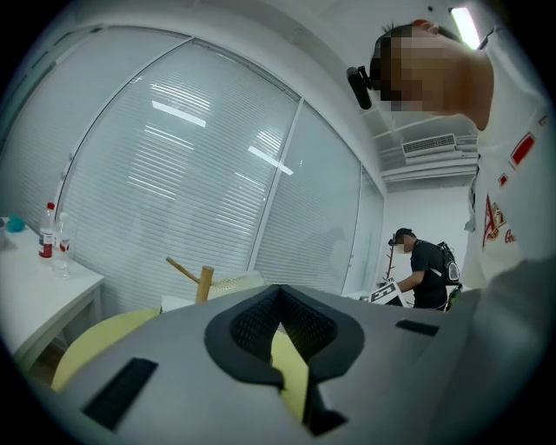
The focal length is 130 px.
The z-distance from the camera to point (338, 231) is 112.3 cm.
In this image, the depth of point (284, 245) is roughly 80.6 cm.
The distance between the lens and point (388, 149) is 185.5 cm.
